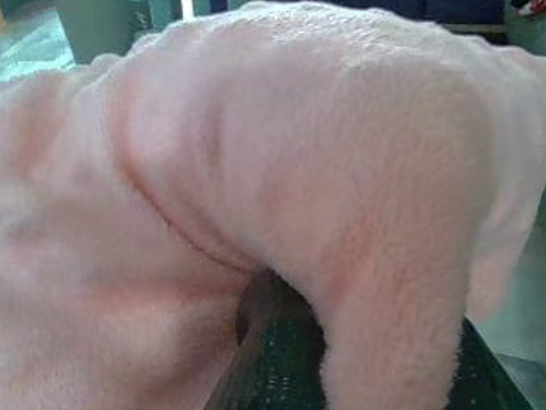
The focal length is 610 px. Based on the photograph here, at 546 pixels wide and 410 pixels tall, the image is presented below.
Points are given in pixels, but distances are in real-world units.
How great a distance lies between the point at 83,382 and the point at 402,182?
0.058 m

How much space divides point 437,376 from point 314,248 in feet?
0.061

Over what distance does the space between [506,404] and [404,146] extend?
28mm

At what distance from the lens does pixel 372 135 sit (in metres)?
0.065

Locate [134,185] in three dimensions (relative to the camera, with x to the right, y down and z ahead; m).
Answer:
(-0.023, -0.003, 0.103)

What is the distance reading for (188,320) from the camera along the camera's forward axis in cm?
9.7

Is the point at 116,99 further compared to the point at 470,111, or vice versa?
the point at 116,99

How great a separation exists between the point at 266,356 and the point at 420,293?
0.017m

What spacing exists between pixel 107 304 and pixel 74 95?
0.050m

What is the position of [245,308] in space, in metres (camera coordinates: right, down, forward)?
(-0.004, 0.013, 0.079)

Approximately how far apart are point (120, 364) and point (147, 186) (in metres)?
0.028

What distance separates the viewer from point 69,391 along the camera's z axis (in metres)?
0.090

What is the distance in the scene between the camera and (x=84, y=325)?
0.097 m

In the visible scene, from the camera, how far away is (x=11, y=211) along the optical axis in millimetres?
112

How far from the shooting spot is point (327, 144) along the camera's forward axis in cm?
6.8

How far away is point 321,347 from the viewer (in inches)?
2.54

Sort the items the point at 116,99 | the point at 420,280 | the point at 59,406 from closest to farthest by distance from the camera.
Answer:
the point at 420,280 < the point at 59,406 < the point at 116,99

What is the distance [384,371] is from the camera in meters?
0.059

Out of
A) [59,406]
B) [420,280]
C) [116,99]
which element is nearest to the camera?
[420,280]

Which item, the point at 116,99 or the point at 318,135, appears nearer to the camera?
the point at 318,135

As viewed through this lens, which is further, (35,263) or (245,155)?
(35,263)

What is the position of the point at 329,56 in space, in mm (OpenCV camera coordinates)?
(7, -18, 76)

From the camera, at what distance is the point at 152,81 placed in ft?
0.354
